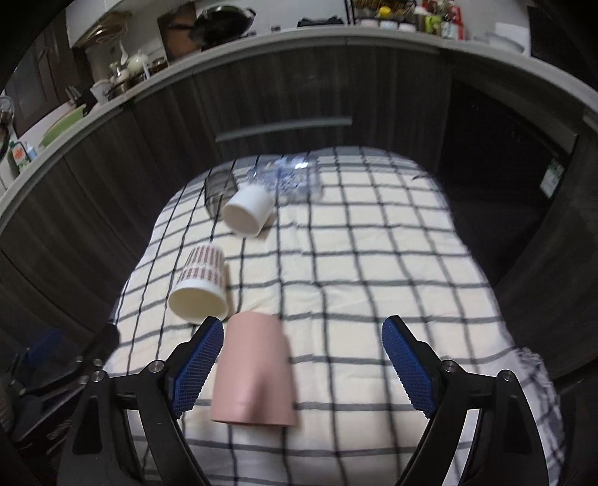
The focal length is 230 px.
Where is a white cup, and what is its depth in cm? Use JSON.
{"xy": [247, 215], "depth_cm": 32.0}
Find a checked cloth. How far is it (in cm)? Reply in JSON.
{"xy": [355, 284], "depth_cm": 28.1}
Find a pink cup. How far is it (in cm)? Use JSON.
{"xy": [254, 370], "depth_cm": 16.9}
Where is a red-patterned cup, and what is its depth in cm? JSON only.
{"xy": [202, 284], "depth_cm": 23.2}
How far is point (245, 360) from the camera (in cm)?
17.4
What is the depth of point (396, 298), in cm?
26.0
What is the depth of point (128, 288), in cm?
32.6
